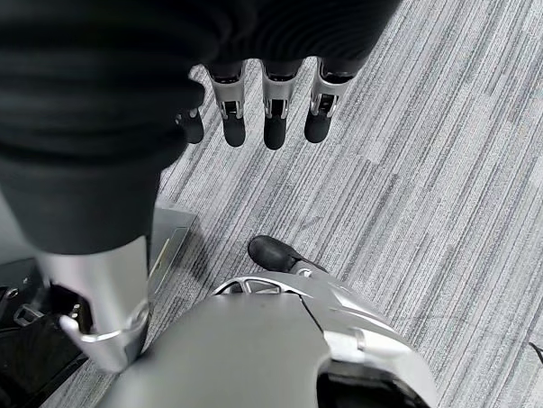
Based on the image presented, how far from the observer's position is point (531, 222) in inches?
26.16

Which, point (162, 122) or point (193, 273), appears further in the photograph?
point (193, 273)

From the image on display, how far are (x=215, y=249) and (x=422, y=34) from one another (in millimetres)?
665

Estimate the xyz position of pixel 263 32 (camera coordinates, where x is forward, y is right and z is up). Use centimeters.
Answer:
(7.8, -0.2, 4.6)

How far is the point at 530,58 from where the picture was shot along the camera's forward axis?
2.260ft

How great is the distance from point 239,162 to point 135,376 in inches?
21.91

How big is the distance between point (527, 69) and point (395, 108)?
33.2 centimetres

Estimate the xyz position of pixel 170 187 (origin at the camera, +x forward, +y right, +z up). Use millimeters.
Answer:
(598, -217, 35)

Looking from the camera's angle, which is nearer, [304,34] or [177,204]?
[304,34]

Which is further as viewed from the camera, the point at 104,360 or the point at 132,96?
the point at 104,360

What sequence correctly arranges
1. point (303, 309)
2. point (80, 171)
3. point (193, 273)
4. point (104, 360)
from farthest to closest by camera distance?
point (193, 273) → point (303, 309) → point (104, 360) → point (80, 171)

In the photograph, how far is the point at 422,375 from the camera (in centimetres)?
16.5

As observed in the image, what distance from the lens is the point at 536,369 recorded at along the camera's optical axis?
2.125ft

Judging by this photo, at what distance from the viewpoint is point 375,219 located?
0.631 metres

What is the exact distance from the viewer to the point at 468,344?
0.634 metres

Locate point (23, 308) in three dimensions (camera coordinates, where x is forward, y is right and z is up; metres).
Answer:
(0.186, -0.173, -0.073)

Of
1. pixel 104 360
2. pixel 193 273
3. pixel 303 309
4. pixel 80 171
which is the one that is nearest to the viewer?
pixel 80 171

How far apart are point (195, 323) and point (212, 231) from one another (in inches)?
19.47

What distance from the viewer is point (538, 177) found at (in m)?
0.673

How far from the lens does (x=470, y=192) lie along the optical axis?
656mm

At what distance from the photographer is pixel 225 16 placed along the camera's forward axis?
2.48 inches

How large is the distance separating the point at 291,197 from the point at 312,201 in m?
0.046

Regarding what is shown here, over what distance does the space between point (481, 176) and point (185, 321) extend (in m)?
0.749
